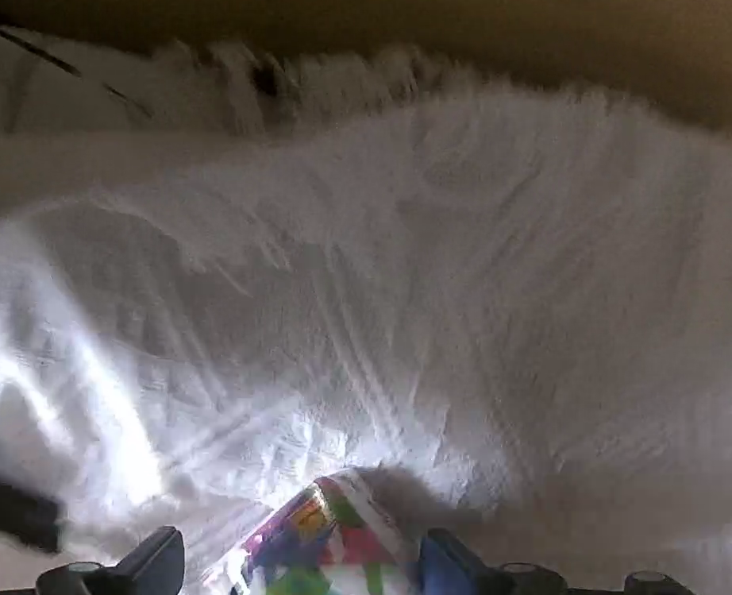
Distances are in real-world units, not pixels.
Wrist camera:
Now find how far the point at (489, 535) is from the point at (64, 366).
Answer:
14.9 cm
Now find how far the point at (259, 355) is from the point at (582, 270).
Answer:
8.6 cm
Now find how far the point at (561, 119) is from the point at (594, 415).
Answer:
7.3 cm
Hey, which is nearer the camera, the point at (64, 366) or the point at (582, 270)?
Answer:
the point at (582, 270)
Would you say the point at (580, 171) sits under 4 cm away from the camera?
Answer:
nope
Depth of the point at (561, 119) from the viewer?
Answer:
10.5 cm
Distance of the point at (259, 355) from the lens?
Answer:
15.8 cm
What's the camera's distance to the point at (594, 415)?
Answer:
13.8 cm
